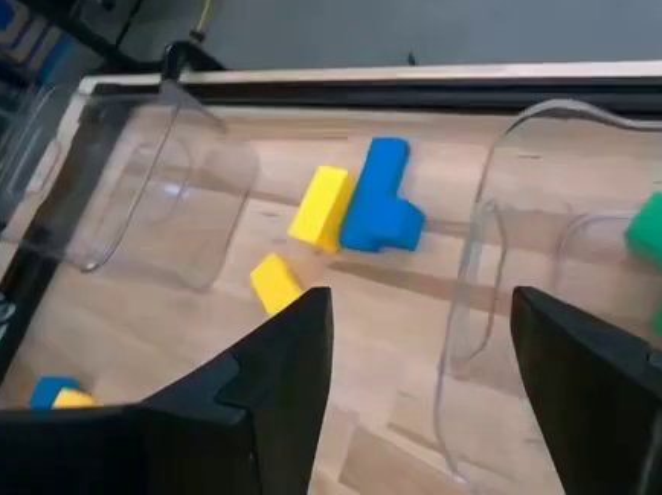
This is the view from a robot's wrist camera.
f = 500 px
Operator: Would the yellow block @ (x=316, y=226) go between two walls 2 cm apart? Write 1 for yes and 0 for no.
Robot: 0
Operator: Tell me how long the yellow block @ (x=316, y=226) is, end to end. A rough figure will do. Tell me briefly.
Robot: Measured end to end, the yellow block @ (x=316, y=226) is approximately 6 cm.
